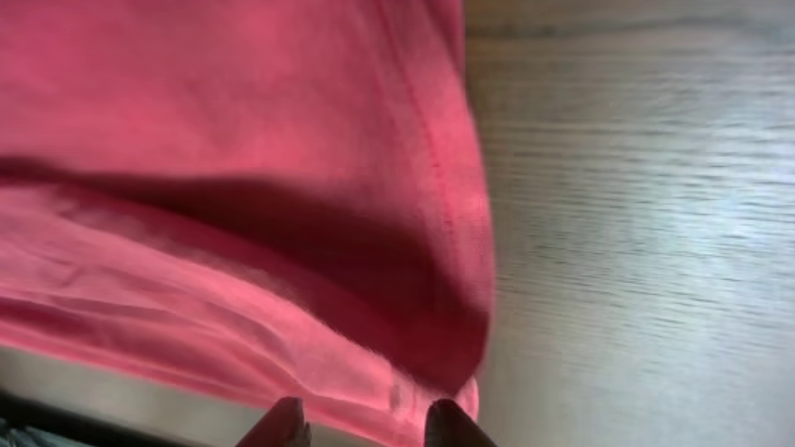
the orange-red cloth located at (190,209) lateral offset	2in to the left
